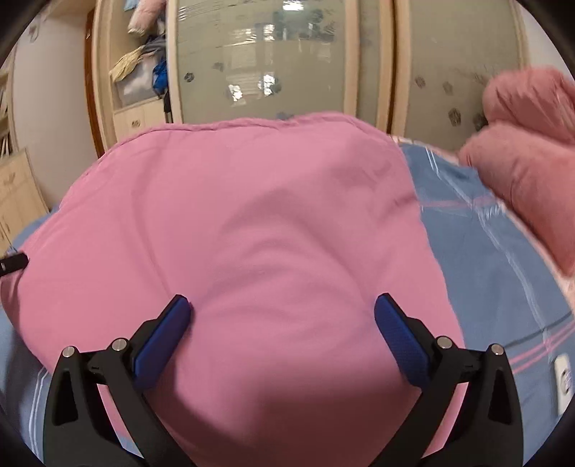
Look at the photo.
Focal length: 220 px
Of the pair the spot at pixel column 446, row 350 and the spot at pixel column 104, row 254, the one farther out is the spot at pixel column 104, row 254.
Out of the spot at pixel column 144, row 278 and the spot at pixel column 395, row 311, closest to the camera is the spot at pixel column 395, row 311.
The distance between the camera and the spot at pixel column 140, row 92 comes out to 878 mm.
